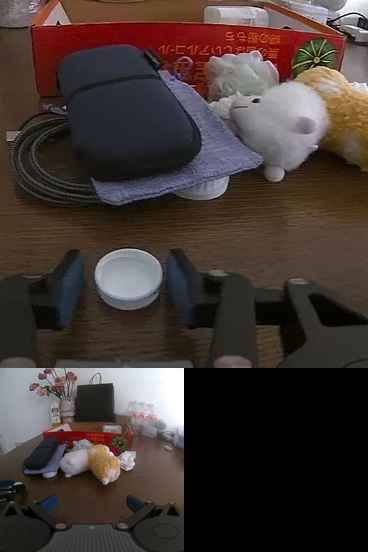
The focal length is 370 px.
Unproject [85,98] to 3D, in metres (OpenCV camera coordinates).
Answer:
(-0.061, -0.054, 0.221)

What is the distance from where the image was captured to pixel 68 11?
47.9cm

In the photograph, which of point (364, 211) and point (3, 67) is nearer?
point (364, 211)

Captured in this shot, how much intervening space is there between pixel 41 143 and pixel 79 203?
64 millimetres

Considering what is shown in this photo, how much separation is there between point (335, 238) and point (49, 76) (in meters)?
0.276

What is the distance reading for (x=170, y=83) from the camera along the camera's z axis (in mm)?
283

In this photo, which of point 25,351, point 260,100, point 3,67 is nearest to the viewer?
point 25,351

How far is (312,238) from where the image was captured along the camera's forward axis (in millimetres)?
203

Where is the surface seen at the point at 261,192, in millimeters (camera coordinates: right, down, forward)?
(50, 5, 235)

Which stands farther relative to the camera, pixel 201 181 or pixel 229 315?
pixel 201 181

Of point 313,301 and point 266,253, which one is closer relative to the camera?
point 313,301

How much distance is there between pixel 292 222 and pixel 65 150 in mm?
162

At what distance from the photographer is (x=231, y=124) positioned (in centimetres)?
25.5

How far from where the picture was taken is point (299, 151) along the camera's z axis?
0.731ft

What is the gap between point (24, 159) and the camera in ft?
0.743

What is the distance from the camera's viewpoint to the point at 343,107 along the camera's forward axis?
0.805ft

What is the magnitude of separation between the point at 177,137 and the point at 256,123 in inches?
2.30

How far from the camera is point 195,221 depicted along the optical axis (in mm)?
207

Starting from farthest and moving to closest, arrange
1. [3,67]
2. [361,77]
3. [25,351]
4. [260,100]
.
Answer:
[361,77], [3,67], [260,100], [25,351]

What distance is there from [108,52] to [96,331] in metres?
0.207

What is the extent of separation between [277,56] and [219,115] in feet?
0.434

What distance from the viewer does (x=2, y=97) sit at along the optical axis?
334 millimetres

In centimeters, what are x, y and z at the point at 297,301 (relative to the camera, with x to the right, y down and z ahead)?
(3.0, 2.9, 8.7)
